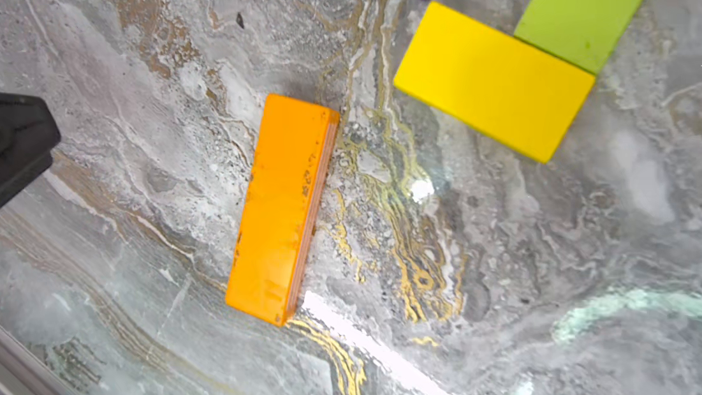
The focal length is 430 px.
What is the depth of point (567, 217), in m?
0.159
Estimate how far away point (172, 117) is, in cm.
20.3
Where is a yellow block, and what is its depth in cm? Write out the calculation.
Location: (515, 92)
Edge pixels: (411, 43), (572, 120)
Size in pixels = √((572 - 411)² + (120 - 43)²) = 178 px
Physical size ≈ 5.9 cm
Distance = focal length · physical size / size in pixels = 430 · 5.9 / 178 = 14.3 cm
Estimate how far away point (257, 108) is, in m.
0.191
